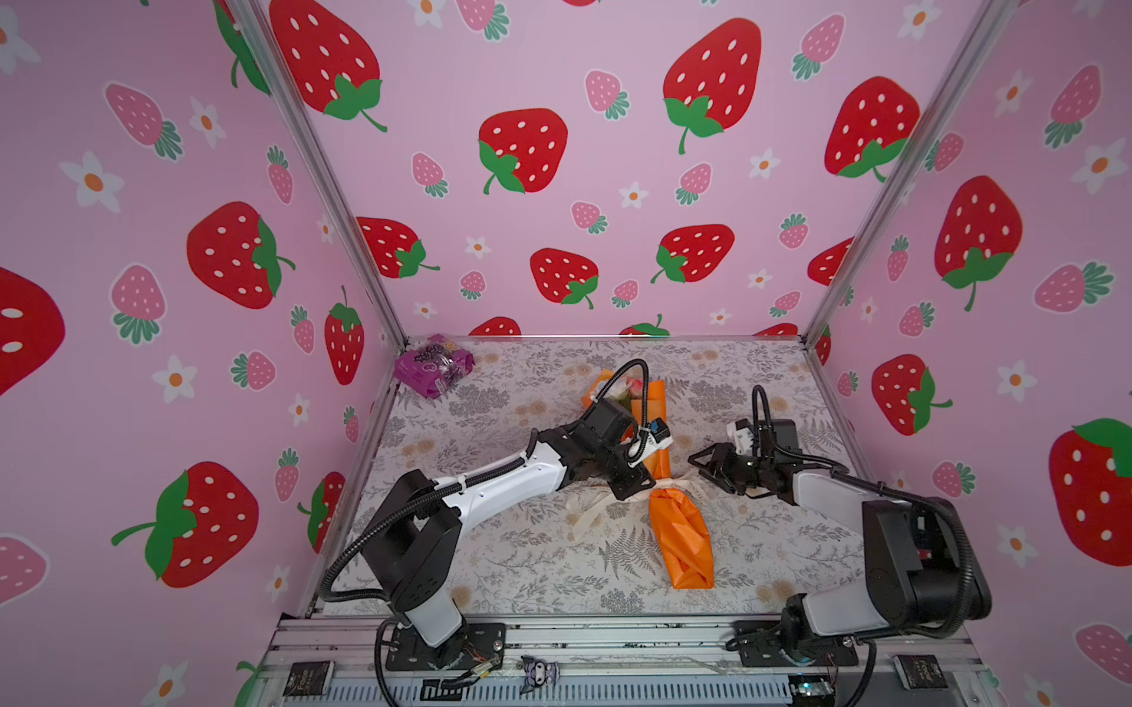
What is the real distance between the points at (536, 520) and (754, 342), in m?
0.79
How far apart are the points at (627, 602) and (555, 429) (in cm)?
39.4
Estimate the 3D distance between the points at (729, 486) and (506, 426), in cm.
53.1
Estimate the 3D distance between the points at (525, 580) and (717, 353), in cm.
77.8
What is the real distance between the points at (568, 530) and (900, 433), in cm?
73.9
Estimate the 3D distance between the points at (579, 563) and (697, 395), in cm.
51.7
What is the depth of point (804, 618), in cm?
65.4
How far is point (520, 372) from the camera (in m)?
1.17
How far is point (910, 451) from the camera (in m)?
0.89
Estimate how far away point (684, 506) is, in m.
0.88
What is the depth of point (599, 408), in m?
0.67
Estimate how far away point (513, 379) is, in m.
1.15
